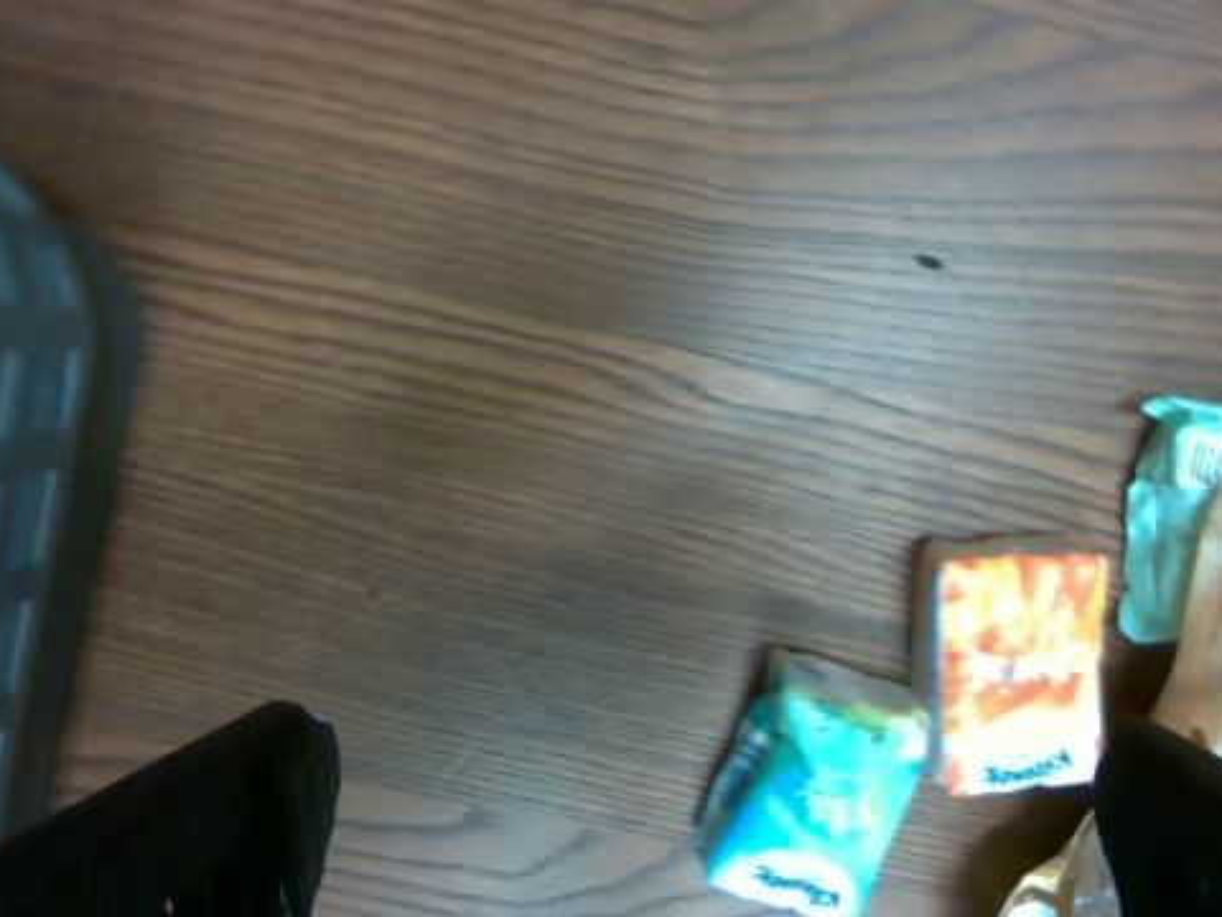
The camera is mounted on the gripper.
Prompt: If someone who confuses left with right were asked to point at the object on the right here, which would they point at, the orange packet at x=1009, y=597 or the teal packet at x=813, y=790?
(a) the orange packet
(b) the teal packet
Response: (b)

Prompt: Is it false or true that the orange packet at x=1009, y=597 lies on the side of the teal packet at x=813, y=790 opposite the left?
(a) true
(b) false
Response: (a)

